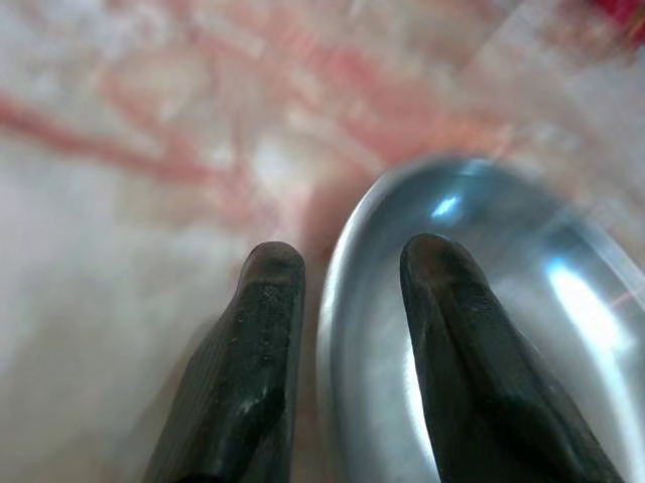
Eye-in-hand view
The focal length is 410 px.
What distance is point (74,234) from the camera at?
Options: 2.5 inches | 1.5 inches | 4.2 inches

4.2 inches

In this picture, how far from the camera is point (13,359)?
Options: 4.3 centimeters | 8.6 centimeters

8.6 centimeters

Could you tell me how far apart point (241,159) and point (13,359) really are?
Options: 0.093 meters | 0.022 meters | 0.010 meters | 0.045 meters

0.093 meters

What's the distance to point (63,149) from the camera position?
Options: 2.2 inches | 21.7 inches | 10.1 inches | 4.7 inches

4.7 inches

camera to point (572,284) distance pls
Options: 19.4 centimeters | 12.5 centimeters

19.4 centimeters

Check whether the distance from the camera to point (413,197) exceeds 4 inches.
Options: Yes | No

Yes

